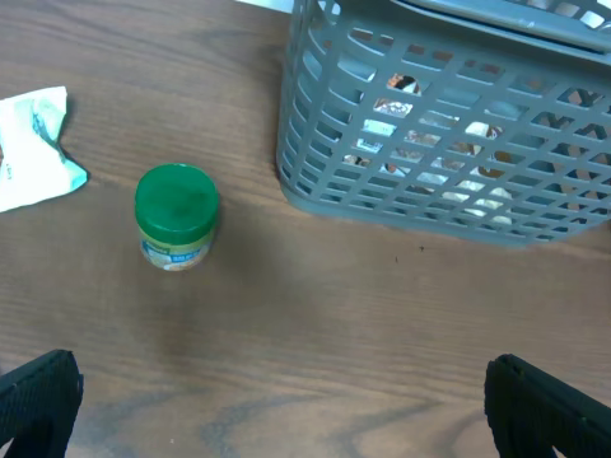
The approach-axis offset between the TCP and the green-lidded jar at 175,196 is 23.8 cm.
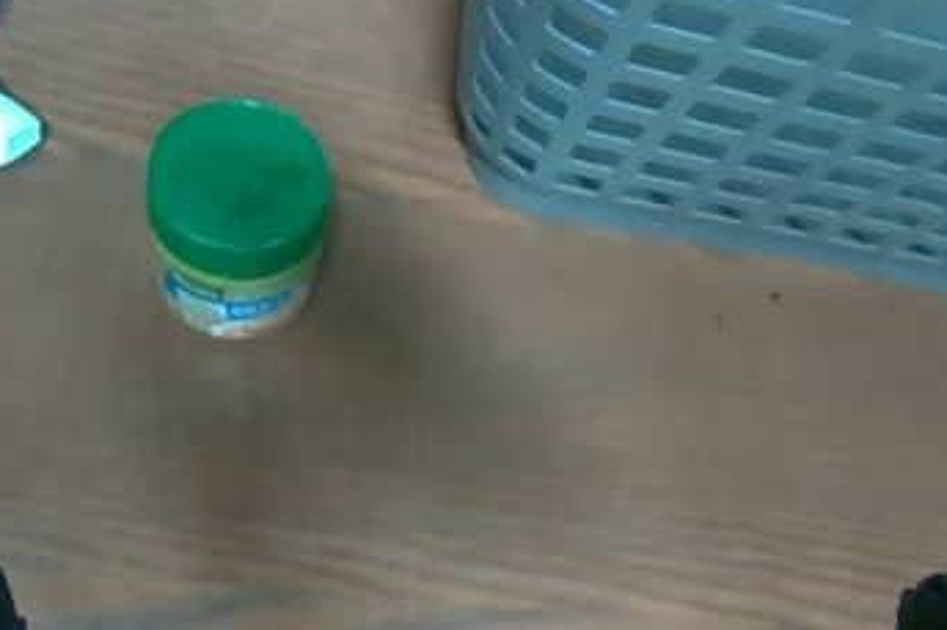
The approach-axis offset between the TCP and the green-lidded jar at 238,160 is 24.5 cm.
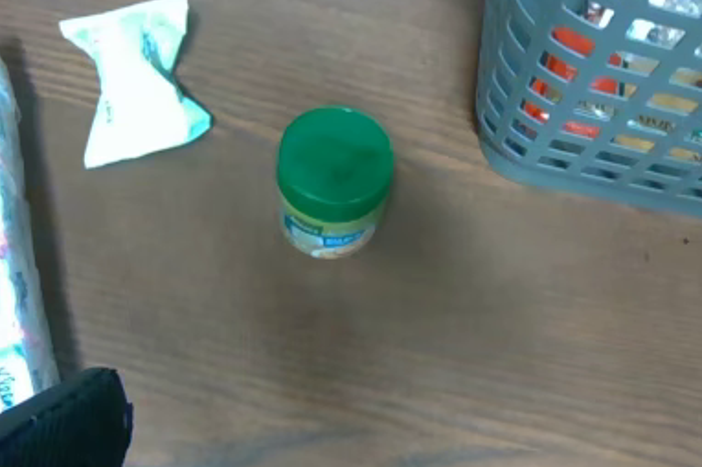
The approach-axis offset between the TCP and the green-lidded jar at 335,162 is 23.8 cm.
